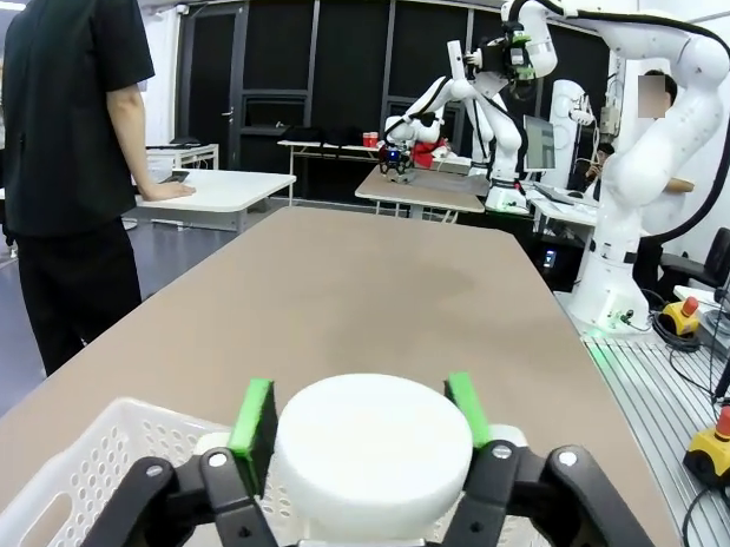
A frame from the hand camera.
Tell me the distance between the spot at (x=670, y=114) and the white cap at (x=373, y=456).
95 cm
Give me the depth of the white cap at (x=373, y=456).
9 cm
Can you tell how far the spot at (x=670, y=114) is from the camera?
68 cm
What distance separates the spot at (x=504, y=163) from the camera?
191 cm
How far into the scene is the spot at (x=336, y=109), counting from the camera?
485 cm
Is the spot at (x=117, y=443) in front of the spot at (x=148, y=274), as seen from the camera?
Yes
Depth check: which is nearer the camera, the spot at (x=125, y=375) or the spot at (x=403, y=15)?
The spot at (x=125, y=375)
